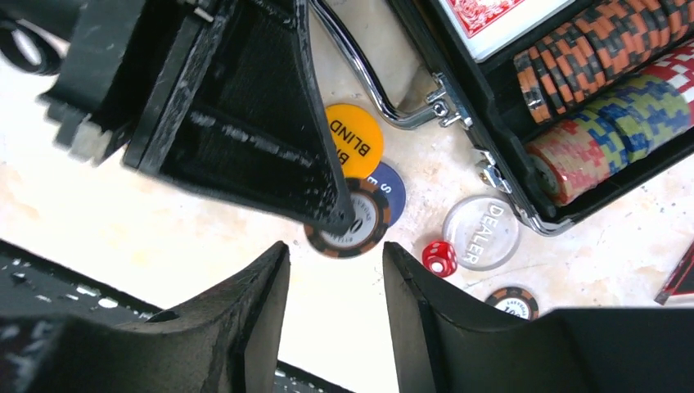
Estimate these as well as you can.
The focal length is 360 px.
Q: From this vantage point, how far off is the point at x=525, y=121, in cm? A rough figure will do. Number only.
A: 20
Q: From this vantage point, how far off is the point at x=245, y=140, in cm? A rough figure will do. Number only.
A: 12
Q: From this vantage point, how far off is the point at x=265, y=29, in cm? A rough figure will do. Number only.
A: 11
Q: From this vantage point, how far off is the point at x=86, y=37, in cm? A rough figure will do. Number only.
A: 8
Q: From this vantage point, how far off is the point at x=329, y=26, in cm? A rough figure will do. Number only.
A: 20
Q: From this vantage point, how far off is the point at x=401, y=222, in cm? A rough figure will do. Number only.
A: 23
